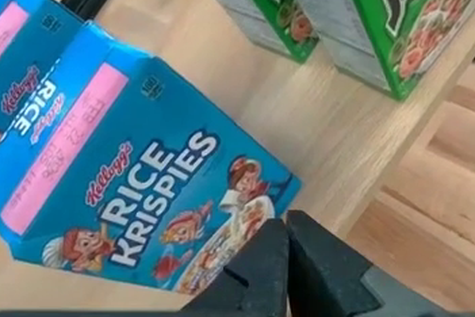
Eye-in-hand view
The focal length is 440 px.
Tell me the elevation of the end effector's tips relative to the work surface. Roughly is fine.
The tips are 101mm up.
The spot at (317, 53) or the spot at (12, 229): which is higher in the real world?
The spot at (12, 229) is higher.
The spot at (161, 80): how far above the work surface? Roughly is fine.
Its height is 113mm.
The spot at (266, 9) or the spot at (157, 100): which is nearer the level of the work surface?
It's the spot at (266, 9).
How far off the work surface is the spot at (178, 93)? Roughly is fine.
It's 105mm up.
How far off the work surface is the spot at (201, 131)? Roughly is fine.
It's 86mm up.
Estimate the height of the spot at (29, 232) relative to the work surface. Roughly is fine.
It's 120mm up.
